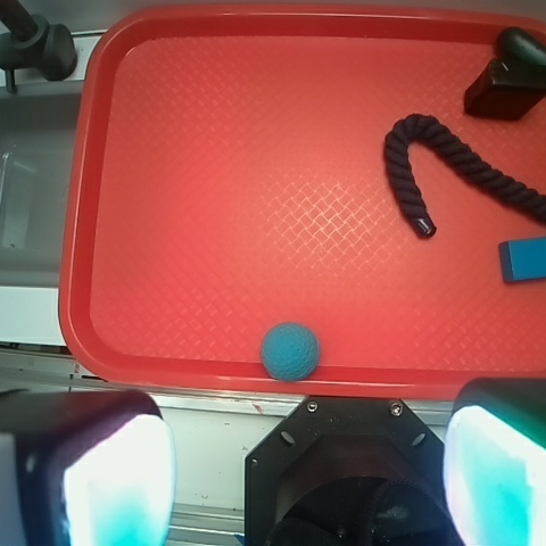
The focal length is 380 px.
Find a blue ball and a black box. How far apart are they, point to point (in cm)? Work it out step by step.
Blue ball: pixel (290, 352), depth: about 25.0 cm
Black box: pixel (505, 90), depth: about 25.2 cm
Gap in the image plane: about 23.5 cm
Depth gap = 25.2 - 25.0 = 0.2 cm
Distance = sqrt(gap in the image plane^2 + depth gap^2) = sqrt(23.5^2 + 0.2^2) = 23.5 cm
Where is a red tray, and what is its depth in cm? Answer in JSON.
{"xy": [77, 228], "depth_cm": 27.3}
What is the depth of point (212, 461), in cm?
26.8
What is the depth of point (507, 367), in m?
0.270
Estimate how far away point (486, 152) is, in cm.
28.6
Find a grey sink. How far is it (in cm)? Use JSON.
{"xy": [8, 183], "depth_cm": 29.4}
